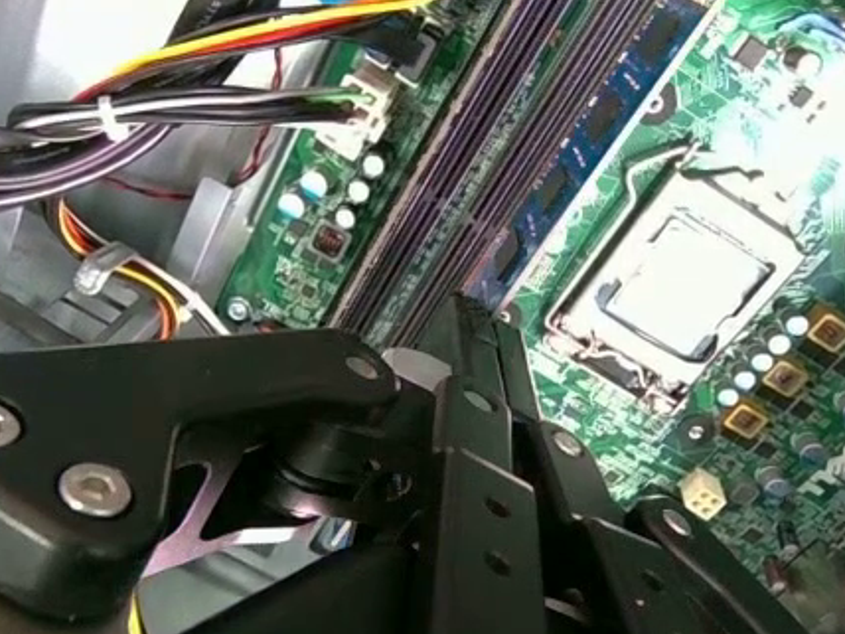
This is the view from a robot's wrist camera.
To sit at the horizontal centre of the frame, the processor socket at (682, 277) should move left.
Horizontal centring requires the green printed circuit motherboard at (761, 243) to move toward the left.
